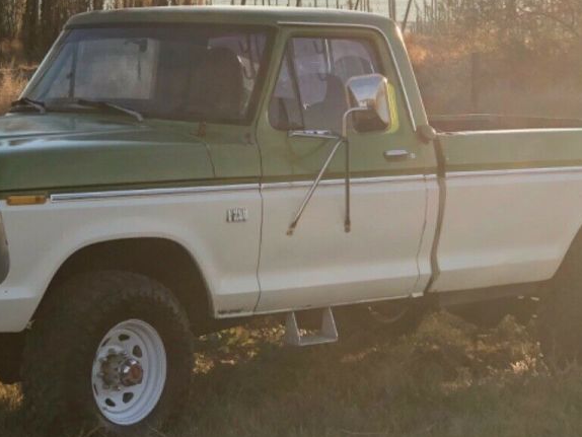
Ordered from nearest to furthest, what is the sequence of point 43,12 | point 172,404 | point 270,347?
point 172,404, point 270,347, point 43,12

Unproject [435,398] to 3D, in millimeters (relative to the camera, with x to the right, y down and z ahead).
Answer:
(749, 936, 7697)

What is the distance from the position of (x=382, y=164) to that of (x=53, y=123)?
1.66 m

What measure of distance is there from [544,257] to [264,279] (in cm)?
202

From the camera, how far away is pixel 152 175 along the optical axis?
6.39m

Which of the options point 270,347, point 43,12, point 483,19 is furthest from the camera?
point 43,12

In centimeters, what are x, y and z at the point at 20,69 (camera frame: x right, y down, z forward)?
(-607, -334, 3252)

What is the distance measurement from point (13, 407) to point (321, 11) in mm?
2546

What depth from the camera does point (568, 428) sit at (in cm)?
705

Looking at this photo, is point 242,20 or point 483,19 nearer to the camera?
point 242,20

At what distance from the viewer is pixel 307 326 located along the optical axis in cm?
756

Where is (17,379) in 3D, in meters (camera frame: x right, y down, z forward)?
(-1.29, 0.76, 6.88)

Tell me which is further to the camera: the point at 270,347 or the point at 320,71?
the point at 270,347

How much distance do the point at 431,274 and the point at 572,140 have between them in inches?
50.7

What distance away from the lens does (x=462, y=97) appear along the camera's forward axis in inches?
1241

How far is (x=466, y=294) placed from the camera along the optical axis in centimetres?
804

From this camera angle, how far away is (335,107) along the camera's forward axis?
740cm

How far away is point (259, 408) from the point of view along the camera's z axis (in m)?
7.34

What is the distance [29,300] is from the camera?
603 centimetres

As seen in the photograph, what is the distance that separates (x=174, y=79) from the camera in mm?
7238

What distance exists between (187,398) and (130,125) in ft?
4.36

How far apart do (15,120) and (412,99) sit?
2.06m

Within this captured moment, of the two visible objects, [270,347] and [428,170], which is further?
[270,347]
